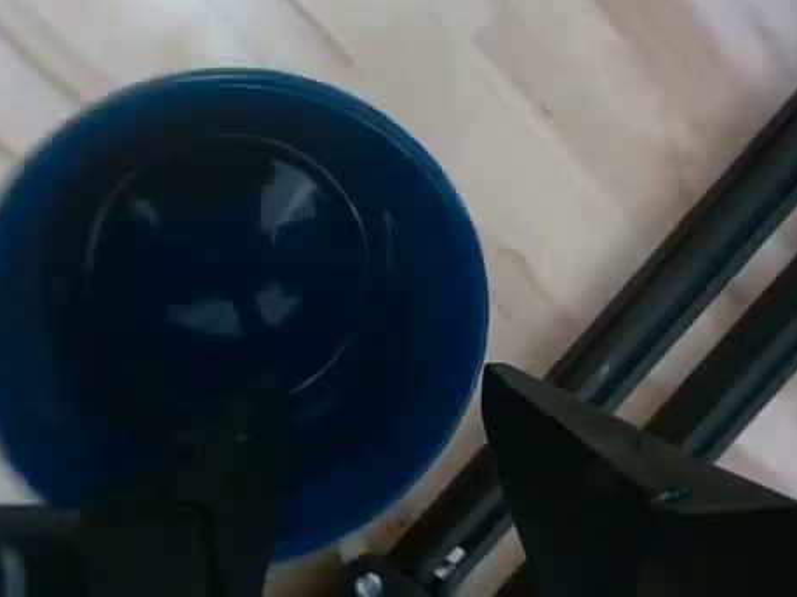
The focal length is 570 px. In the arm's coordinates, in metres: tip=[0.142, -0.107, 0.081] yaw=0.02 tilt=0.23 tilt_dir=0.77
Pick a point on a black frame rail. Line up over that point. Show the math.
Black frame rail: pixel (716, 268)
Where the gripper would land: (328, 303)
Error right in the picture ≈ 0.150 m
Error up in the picture ≈ 0.005 m
Picture right, in the arm's axes = (cos(yaw), sin(yaw)) = (cos(0.02), sin(0.02)) = (1.000, 0.020)
Picture up, in the arm's axes = (-sin(yaw), cos(yaw)) = (-0.020, 1.000)
Move = error right × picture right + error up × picture up = 0.150 × (1.000, 0.020) + 0.005 × (-0.020, 1.000) = (0.150, 0.008) m
Target = tip + move = (0.142, -0.107) + (0.150, 0.008) = (0.292, -0.099) m
Length of the move = √(0.150² + 0.008²) = 0.150 m
Lined up before the move (within 0.02 m)? 0.150 ≥ 0.02, so no
